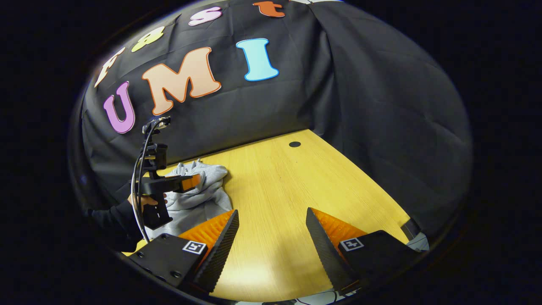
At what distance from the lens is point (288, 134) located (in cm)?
73.1

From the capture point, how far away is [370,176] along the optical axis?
67.8cm

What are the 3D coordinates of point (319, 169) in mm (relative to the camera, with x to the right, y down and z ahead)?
(161, 52, 436)

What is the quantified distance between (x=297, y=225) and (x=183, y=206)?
351 mm

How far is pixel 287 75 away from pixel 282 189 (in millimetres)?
607

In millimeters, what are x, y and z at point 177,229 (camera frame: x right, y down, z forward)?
(-269, 239, 264)

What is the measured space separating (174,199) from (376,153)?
3.174ft

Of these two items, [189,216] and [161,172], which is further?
[161,172]

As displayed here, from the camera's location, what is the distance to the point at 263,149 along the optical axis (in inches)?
25.08

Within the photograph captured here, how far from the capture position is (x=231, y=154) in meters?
0.653

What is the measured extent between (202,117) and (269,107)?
0.340m

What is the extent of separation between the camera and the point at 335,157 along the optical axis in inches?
18.64

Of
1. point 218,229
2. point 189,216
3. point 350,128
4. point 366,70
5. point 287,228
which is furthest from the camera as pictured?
point 350,128

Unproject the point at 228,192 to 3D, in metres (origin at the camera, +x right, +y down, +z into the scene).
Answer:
(-0.138, 0.137, 0.416)

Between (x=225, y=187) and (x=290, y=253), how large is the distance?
32.9cm

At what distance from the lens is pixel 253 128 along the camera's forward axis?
0.679 m

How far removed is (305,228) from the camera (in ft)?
0.856

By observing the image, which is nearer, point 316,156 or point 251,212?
point 251,212

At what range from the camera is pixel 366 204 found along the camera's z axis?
0.270 metres

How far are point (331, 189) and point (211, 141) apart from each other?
0.607m

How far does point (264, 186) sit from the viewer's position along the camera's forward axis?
41.7 centimetres

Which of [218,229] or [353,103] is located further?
[353,103]

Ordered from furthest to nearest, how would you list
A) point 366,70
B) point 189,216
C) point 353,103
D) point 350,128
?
point 350,128
point 353,103
point 366,70
point 189,216
